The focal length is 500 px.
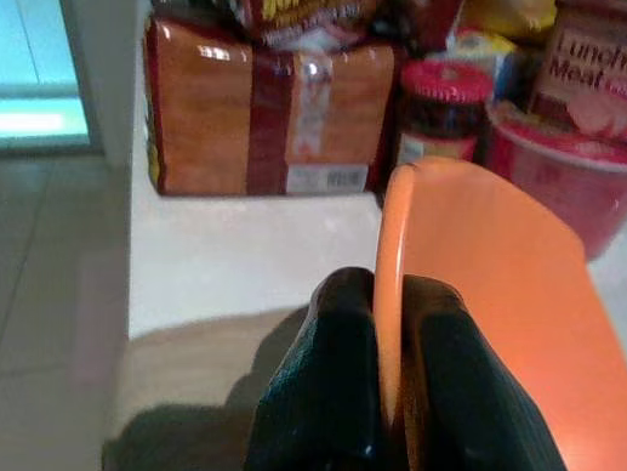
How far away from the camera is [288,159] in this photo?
1.146 feet

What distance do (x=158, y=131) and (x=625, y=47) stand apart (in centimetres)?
29.0

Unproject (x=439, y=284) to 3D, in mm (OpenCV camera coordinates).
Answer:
(22, 8, 83)

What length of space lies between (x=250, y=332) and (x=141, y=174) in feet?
0.604

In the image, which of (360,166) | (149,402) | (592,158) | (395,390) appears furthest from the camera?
(360,166)

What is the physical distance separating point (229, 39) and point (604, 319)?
10.11 inches

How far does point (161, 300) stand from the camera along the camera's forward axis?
11.19 inches

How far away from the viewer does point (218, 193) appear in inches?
14.30

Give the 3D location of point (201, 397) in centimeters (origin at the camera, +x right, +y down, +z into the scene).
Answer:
(-5.1, 7.5, 22.9)

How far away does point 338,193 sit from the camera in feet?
1.225

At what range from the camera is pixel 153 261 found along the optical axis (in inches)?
12.27

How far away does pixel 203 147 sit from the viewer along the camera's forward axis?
0.336 m

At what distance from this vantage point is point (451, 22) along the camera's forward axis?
320 millimetres

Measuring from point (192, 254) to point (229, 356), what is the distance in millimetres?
91

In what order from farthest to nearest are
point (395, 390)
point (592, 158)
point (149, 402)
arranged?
point (592, 158) > point (149, 402) > point (395, 390)

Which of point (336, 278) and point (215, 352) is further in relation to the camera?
point (215, 352)

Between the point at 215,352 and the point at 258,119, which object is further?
the point at 258,119

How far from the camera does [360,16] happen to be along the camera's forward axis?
312 mm

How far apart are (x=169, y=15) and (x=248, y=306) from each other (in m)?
0.189

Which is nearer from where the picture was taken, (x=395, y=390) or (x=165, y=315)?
(x=395, y=390)

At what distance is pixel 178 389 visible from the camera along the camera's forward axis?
0.232 metres

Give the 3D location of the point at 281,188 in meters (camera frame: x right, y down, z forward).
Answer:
(-0.023, -0.033, 0.361)

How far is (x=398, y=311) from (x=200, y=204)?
0.304 m
